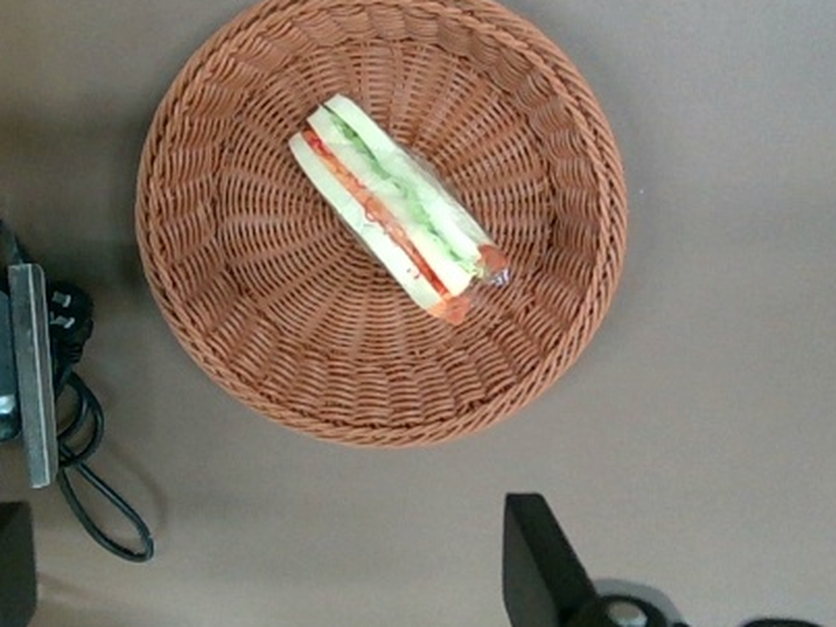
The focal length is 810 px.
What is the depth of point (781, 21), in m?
0.482
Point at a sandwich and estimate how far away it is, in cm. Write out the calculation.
Location: (395, 206)
Edge pixels: (361, 239), (432, 176)
Apparent size = √((432 - 361)² + (239 - 176)²) = 95 px
True size ≈ 5.3 cm
Distance = focal length × true size / apparent size = 810 × 5.3 / 95 = 45.2 cm
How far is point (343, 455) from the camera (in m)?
0.588
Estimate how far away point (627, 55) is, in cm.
49.3
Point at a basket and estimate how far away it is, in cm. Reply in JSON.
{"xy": [235, 287], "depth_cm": 53.9}
